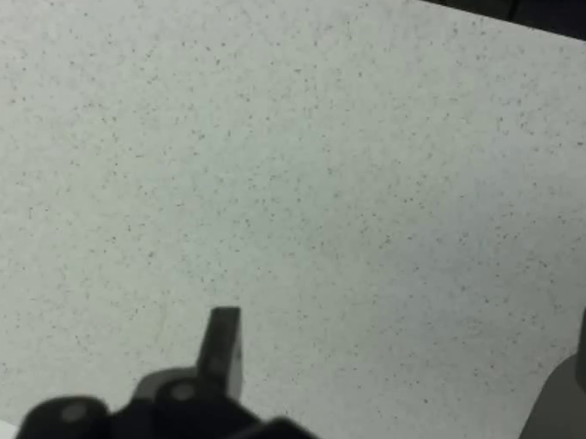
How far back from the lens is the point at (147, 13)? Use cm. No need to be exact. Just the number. 34
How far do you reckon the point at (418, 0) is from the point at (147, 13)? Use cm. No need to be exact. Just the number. 14
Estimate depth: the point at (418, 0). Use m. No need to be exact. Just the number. 0.33
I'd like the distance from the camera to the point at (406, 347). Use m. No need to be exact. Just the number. 0.39
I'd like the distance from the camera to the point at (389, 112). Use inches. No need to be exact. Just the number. 14
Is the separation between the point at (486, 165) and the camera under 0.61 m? yes
